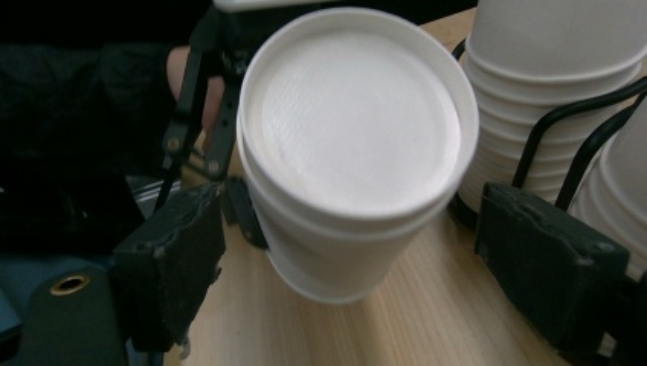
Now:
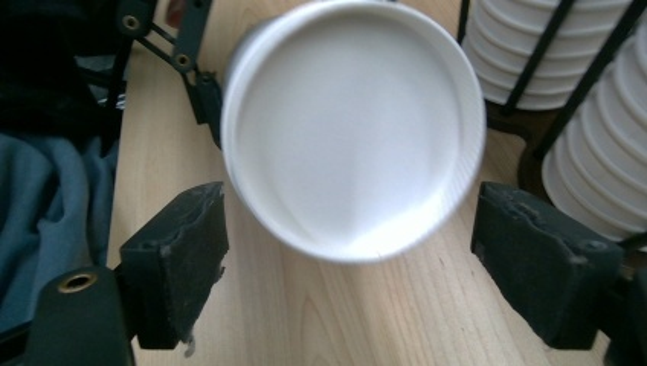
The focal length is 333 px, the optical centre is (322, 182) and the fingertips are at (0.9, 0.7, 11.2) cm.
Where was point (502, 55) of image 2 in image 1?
[498, 161]
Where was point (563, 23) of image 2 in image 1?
[545, 134]
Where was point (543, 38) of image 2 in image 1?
[529, 146]
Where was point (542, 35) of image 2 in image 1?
[526, 144]
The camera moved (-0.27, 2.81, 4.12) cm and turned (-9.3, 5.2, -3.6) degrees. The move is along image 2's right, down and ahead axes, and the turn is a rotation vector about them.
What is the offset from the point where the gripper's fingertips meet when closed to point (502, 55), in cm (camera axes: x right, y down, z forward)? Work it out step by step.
In image 1: (498, 161)
Lens distortion: small
With the camera's turn undone = (498, 161) rotated by (9.3, -5.2, 3.6) degrees = (467, 118)
Disparity in y = 118 - 55 = 63 px
Pixels from centre = 118 - 182 = -64 px
Depth = (focal length * move down - pixels from centre * move ahead) / disparity = (333 * 2.81 - (-64) * 4.12) / 63 = (935.73 - (-263.68)) / 63 = 1199.41 / 63 = 19.0 cm
Right of the camera = (x - centre x) * depth / focal length = (502 - 322) * 19.0 / 333 = 10.3 cm
Down from the camera = (y - centre y) * depth / focal length = (55 - 182) * 19.0 / 333 = -7.2 cm
Offset = (right, down, depth) - fingertips = (10.3, -7.2, 19.0) - (0.9, 0.7, 11.2) = (9.4, -7.9, 7.8) cm
If I closed now, would that point be between the fingertips? no
